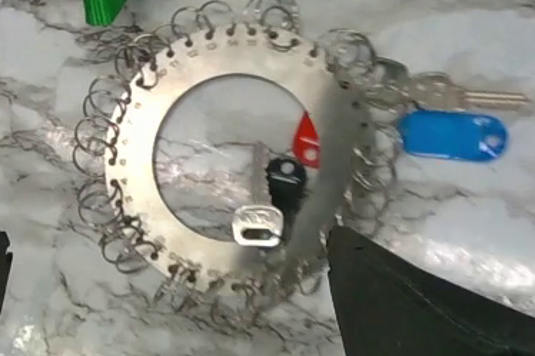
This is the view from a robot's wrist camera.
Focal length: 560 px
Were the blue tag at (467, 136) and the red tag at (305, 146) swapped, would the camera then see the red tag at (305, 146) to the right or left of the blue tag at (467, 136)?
right
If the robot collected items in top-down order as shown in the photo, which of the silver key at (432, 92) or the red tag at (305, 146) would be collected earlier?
the silver key
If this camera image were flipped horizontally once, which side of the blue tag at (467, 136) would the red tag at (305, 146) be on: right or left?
right
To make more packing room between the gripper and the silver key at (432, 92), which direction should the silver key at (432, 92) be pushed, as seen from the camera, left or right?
right
